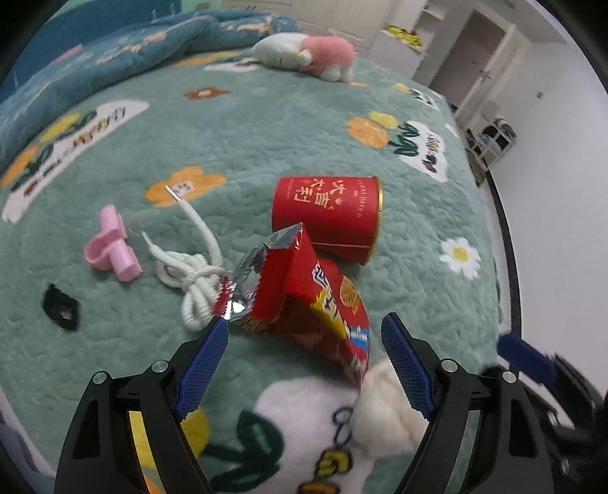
(1) Quick one: the surface at (x=441, y=361) or the surface at (x=142, y=352), which is farther out from the camera?
Solution: That would be the surface at (x=142, y=352).
(2) I want to know how far the surface at (x=290, y=293) is from the camera. In centimeters, please. A rough figure will do.
Solution: It's roughly 11 centimetres from the lens.
(3) What's the distance between the surface at (x=339, y=214) and the surface at (x=290, y=293) (centimeters)? A rough figure will do.
Solution: They're about 8 centimetres apart.
(4) If I'm looking through this camera, how far away is the surface at (x=287, y=97) (centimeters)? A rough figure will do.
Solution: About 36 centimetres from the camera.
(5) Let me know the depth of the surface at (x=339, y=214). In centimeters, please. A rough figure will do.
Solution: Maybe 17 centimetres.
(6) What's the range from the camera to the surface at (x=371, y=282) (centimeters)? A rough figure will do.
Solution: 20 centimetres, roughly.
